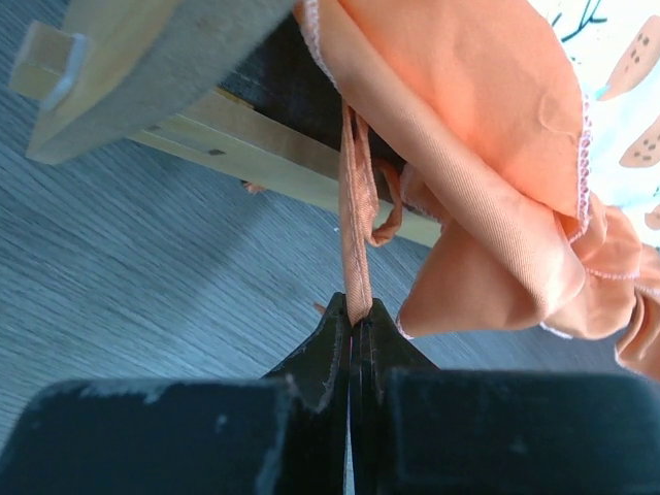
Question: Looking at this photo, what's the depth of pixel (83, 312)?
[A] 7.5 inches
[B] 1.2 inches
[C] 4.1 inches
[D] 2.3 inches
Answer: A

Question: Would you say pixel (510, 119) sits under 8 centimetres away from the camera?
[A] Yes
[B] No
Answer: B

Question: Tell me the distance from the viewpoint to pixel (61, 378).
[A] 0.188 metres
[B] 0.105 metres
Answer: A

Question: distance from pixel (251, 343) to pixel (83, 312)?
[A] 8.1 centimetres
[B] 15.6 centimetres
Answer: A

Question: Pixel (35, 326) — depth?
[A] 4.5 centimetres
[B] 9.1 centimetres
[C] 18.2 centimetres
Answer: C

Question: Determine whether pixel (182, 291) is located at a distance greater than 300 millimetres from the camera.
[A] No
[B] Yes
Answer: A

